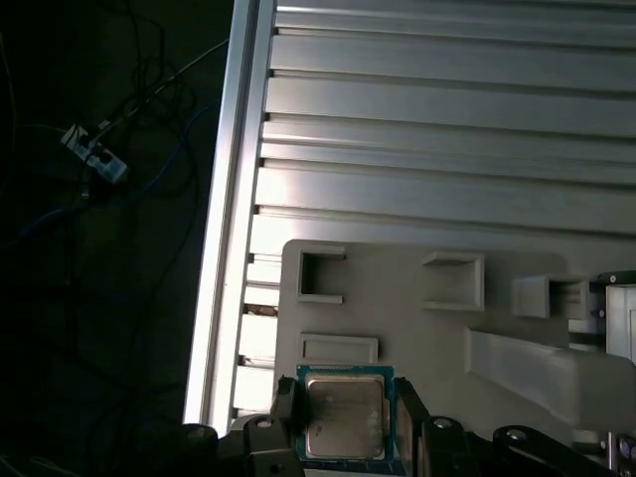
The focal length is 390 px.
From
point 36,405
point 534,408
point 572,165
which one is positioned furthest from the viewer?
point 36,405

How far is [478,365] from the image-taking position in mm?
272

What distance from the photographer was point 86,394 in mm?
1126

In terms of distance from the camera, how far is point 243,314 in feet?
1.014

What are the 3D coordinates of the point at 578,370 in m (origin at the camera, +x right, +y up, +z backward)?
(0.104, -0.050, -0.155)

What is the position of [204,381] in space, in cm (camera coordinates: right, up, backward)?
(-8.8, -10.6, -30.2)

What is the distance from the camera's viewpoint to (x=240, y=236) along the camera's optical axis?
31.7 cm

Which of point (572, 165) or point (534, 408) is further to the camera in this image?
point (572, 165)

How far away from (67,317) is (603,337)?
1.295 metres

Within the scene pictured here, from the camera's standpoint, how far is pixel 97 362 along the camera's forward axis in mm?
1134

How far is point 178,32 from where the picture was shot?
126.3 centimetres

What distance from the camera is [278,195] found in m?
0.321

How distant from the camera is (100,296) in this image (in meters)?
1.157

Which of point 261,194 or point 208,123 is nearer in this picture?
point 261,194

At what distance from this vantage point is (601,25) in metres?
0.330

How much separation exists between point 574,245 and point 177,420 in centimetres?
111.9

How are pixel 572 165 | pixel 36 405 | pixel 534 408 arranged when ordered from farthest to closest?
pixel 36 405
pixel 572 165
pixel 534 408

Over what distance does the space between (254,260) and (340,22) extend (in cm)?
21.9

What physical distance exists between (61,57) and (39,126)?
24.3 cm

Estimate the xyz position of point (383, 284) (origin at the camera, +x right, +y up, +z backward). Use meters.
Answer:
(0.050, -0.031, -0.300)

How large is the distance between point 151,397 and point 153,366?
0.292ft

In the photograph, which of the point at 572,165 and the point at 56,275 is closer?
the point at 572,165

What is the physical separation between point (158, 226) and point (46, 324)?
1.437ft
